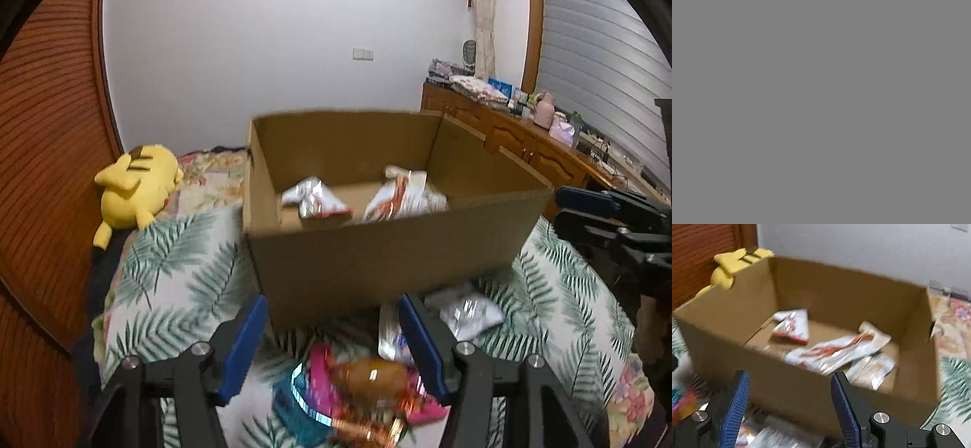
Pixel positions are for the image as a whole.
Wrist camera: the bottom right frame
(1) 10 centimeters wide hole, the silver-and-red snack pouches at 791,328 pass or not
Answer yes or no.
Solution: yes
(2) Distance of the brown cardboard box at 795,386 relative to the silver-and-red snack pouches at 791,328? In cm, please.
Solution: 21.7 centimeters
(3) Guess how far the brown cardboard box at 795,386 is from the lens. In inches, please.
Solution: 7.7 inches
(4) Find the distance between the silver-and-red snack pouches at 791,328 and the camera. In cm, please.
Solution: 40.8 centimeters
